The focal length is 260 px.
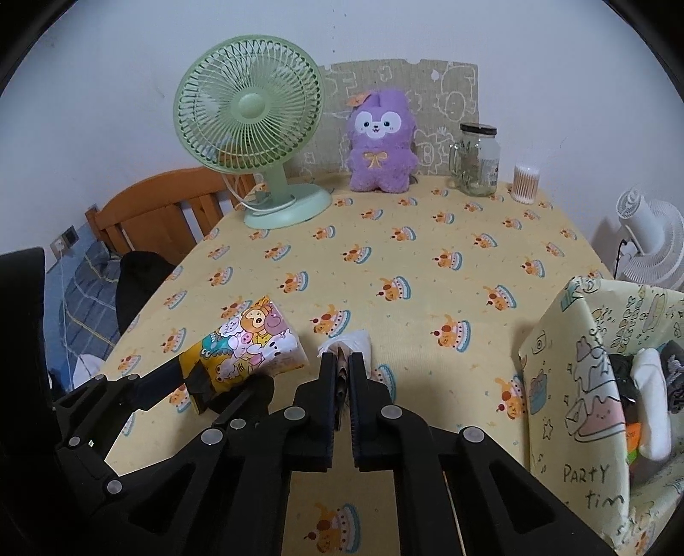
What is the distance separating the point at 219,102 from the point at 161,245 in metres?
0.769

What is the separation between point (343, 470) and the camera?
154 mm

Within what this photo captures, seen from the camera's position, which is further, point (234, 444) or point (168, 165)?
point (168, 165)

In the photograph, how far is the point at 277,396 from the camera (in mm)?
206

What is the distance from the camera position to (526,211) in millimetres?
388

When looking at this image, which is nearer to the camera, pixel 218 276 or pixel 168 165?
pixel 218 276

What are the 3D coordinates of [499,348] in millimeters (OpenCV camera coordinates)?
(145, 49, 204)

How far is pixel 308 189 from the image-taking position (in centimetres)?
49.8

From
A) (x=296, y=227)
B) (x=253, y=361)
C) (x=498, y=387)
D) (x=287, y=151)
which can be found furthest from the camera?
(x=296, y=227)

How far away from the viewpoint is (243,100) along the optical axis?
0.837 ft

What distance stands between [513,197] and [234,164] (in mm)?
521

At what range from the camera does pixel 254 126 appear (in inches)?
11.28

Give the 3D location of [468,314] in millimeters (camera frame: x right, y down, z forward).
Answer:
(128, 19, 240)

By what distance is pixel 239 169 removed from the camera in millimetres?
343

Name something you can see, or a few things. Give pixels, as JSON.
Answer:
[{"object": "printed fabric storage bin", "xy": [598, 394]}, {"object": "white tissue", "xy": [348, 342]}]

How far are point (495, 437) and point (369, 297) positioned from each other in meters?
0.186

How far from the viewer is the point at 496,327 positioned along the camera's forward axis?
22.2 centimetres

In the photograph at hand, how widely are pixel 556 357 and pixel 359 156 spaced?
0.466m
